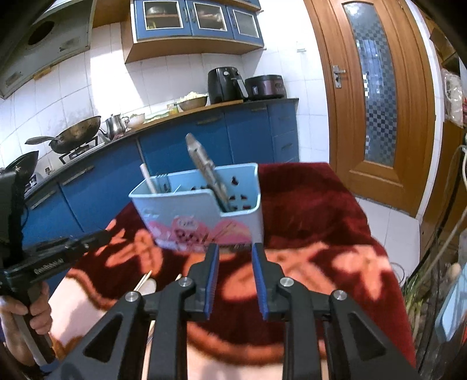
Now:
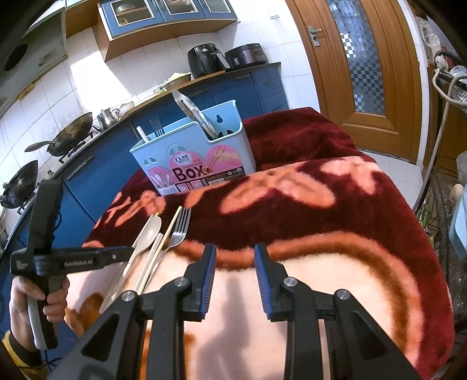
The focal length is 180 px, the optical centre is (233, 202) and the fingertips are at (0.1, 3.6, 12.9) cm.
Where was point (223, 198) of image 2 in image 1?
[227, 277]
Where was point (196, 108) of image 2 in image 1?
[211, 163]
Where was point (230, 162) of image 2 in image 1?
[239, 237]
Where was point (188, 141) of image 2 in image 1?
[196, 209]
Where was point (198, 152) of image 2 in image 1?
[206, 221]
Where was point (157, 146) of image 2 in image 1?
[161, 203]
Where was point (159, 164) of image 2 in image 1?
[161, 219]
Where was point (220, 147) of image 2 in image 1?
[231, 222]
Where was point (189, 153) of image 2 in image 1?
[195, 220]
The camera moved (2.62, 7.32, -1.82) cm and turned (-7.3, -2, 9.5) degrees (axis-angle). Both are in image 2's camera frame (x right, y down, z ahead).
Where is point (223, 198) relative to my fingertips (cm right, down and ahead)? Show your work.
Match in image 1: (227, 277)
Lens distortion: too large to triangulate
Depth by eye ≈ 24.4 cm
Right of the camera ≈ -1.4 cm
Down from the camera ≈ -0.7 cm
Offset = (right, down, depth) - fingertips = (-1.4, -0.7, 24.4) - (0.1, 3.6, 12.9) = (-1.5, -4.3, 11.5) cm
Would closing now pinch that exact spot? no
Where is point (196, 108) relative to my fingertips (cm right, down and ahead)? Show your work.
Match in image 1: (211, 163)
Lens distortion: too large to triangulate
Depth by eye ≈ 26.2 cm
Right of the camera ≈ -6.1 cm
Down from the camera ≈ -15.5 cm
Offset = (right, down, depth) - fingertips = (-6.1, -15.5, 26.2) - (0.1, 3.6, 12.9) = (-6.2, -19.1, 13.3) cm
Would closing now pinch that exact spot? no
